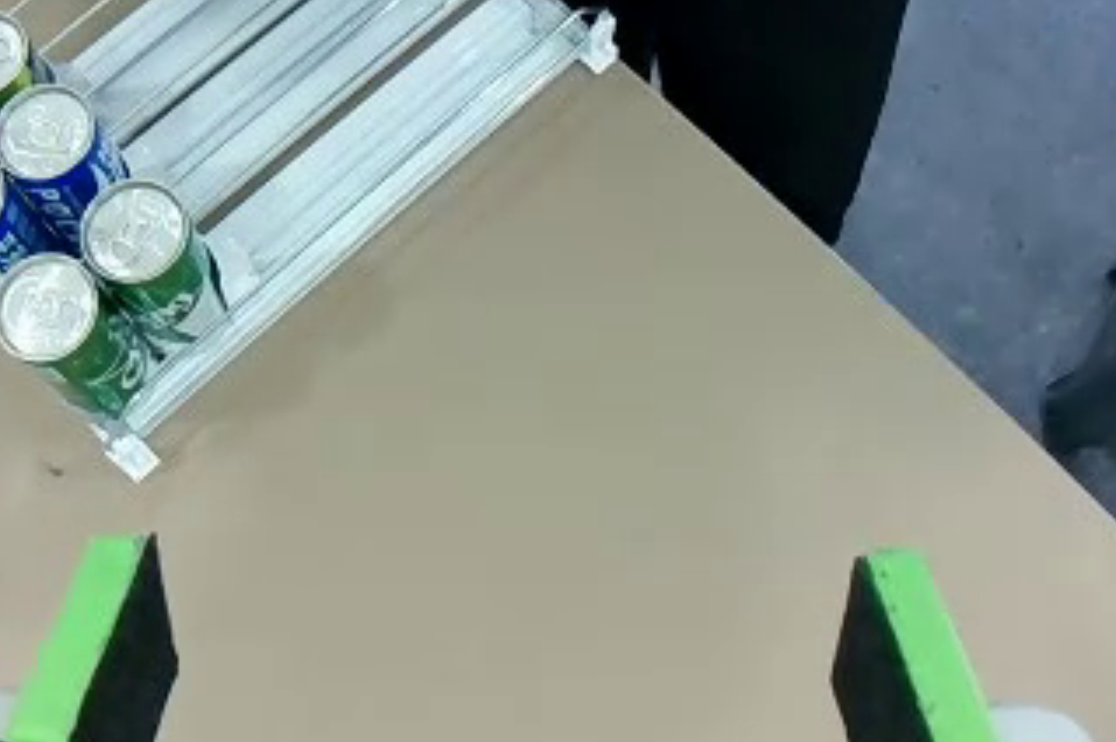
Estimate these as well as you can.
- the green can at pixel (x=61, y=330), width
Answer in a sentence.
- The green can at pixel (x=61, y=330) measures 44 mm across.
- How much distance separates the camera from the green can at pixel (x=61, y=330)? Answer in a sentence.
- In this image, the depth of the green can at pixel (x=61, y=330) is roughly 552 mm.
